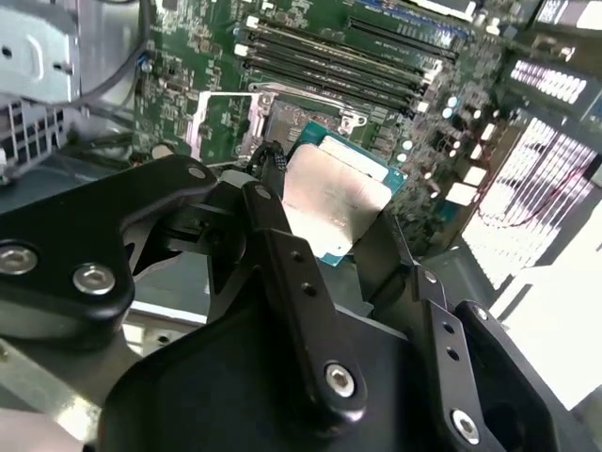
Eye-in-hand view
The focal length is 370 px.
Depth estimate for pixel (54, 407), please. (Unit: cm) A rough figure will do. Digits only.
6
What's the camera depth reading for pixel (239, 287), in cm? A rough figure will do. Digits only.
9
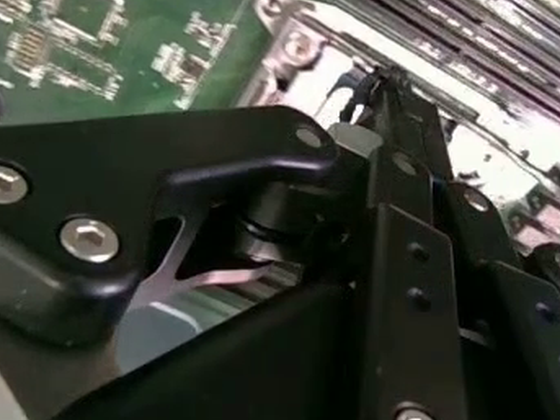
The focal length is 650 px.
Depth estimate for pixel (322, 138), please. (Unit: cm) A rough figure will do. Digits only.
12
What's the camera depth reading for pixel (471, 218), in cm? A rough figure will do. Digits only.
12
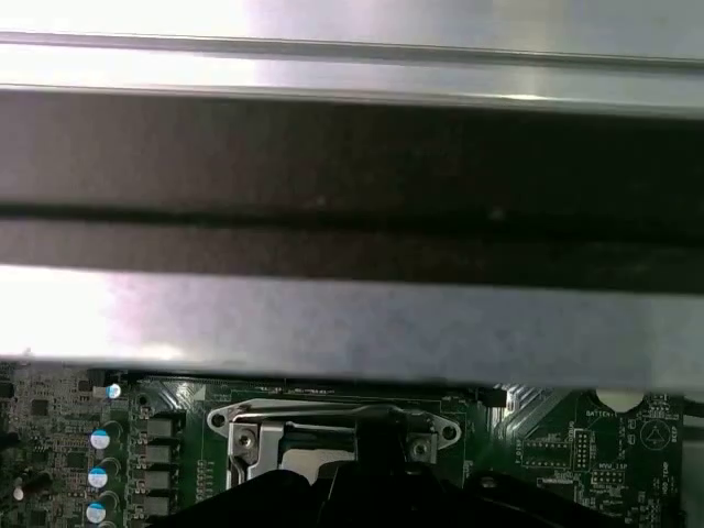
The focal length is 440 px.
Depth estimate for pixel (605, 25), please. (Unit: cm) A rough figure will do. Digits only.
19
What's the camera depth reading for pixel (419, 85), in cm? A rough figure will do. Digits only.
19
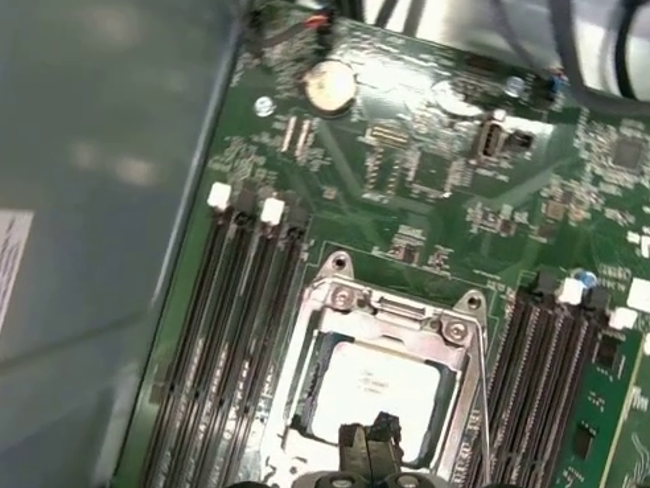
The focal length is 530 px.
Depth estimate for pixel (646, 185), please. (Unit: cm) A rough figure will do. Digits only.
21
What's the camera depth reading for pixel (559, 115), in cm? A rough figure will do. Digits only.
21
